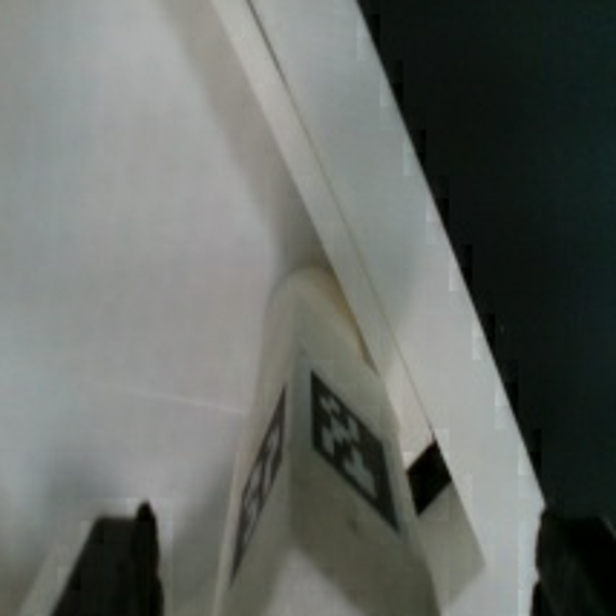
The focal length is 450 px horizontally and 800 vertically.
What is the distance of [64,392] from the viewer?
160 millimetres

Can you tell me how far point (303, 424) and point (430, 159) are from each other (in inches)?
3.28

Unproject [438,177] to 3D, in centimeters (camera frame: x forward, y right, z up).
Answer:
(15.0, 4.3, 2.4)

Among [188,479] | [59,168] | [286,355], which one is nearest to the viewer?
[286,355]

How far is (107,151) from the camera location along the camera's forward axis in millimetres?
145

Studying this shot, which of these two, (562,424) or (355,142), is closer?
(355,142)

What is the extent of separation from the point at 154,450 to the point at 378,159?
101mm

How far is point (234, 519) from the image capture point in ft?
0.35

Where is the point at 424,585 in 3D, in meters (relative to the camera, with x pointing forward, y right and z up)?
(0.082, 0.021, -0.028)

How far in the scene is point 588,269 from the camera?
15.7 cm

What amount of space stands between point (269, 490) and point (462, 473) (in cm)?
7.6

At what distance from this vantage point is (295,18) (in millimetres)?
113

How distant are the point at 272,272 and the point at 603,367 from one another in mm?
121

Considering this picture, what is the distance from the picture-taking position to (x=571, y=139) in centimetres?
14.8

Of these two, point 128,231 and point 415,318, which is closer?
point 415,318

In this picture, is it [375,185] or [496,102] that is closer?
[375,185]

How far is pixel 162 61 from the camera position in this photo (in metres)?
0.14

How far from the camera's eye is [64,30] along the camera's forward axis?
0.14 metres

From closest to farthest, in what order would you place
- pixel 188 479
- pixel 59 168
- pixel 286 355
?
1. pixel 286 355
2. pixel 59 168
3. pixel 188 479

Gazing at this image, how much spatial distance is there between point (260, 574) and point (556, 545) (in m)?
0.05

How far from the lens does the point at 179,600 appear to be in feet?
0.58

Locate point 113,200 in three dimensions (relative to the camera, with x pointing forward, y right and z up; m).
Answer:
(0.148, -0.062, 0.020)
